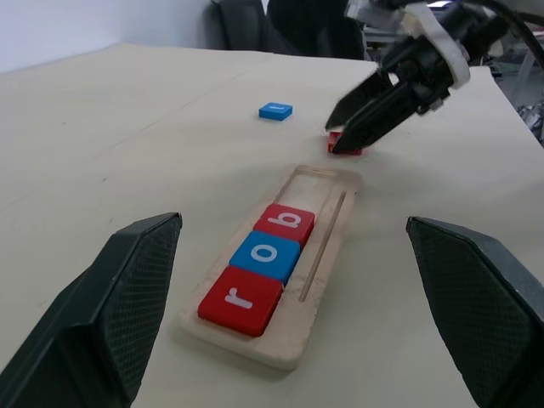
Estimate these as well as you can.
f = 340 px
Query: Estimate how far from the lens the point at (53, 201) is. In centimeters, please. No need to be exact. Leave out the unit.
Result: 25
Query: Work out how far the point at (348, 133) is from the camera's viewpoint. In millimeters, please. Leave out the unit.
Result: 266
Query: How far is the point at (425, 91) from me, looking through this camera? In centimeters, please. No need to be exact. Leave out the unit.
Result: 24
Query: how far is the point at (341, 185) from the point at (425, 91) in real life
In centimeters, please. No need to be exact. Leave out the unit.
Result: 9
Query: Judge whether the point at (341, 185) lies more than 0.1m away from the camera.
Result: Yes
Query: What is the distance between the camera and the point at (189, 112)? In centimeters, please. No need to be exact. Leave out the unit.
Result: 42
